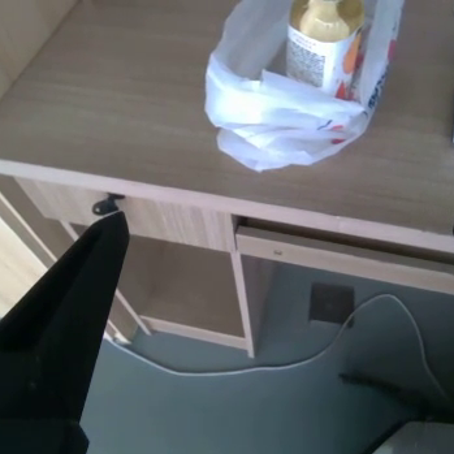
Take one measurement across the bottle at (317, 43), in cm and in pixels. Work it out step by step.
Physical size: about 7.0 cm
Edges: (288, 38), (358, 50)
Size in the image = sqrt((358 - 288)^2 + (50 - 38)^2) = 71 px
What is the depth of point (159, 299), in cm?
105.4
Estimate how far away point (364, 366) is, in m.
1.070
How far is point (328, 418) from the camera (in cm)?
101.4
